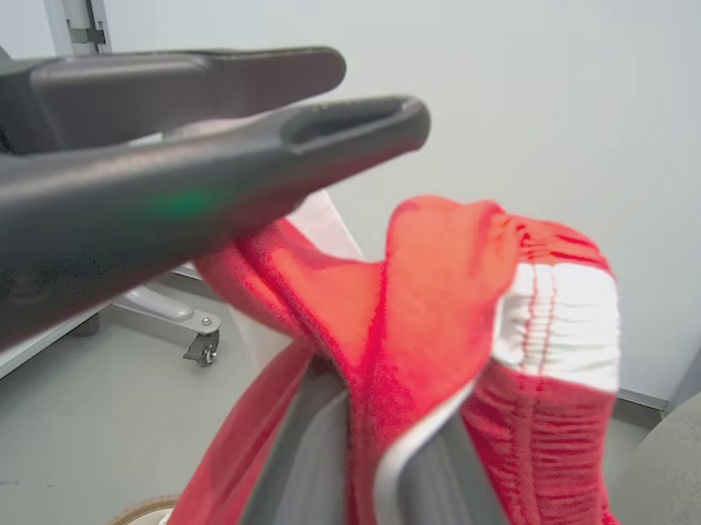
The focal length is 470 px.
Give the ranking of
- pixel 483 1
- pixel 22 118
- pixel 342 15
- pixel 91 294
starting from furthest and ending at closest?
pixel 342 15 → pixel 483 1 → pixel 22 118 → pixel 91 294

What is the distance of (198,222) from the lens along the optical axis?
0.08m

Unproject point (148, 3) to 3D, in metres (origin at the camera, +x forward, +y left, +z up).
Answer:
(0.682, 0.297, 0.381)

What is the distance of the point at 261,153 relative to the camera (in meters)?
0.09

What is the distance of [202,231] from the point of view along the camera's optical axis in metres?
0.08

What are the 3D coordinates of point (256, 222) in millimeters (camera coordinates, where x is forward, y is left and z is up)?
(91, 18, 8)

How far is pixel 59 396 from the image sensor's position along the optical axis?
73.6 centimetres

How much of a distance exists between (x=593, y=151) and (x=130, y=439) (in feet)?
2.43

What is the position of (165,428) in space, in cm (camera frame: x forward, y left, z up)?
(69.1, 27.7, -24.9)

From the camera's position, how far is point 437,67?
0.58m

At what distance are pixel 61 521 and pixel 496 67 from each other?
77.2cm

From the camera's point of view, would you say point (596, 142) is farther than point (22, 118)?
Yes

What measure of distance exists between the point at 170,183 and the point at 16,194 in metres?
0.02

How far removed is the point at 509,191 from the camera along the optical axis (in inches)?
24.52

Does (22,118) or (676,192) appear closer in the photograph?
(22,118)

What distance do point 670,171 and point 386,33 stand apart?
38.2 cm

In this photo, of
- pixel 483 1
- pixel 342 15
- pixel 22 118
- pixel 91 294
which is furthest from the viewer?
pixel 342 15

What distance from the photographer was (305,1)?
1.973 ft

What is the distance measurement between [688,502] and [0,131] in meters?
0.45

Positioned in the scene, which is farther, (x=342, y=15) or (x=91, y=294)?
(x=342, y=15)

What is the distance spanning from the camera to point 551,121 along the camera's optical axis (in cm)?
56.5

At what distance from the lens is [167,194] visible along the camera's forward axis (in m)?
0.08

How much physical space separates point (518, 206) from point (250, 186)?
1.971ft
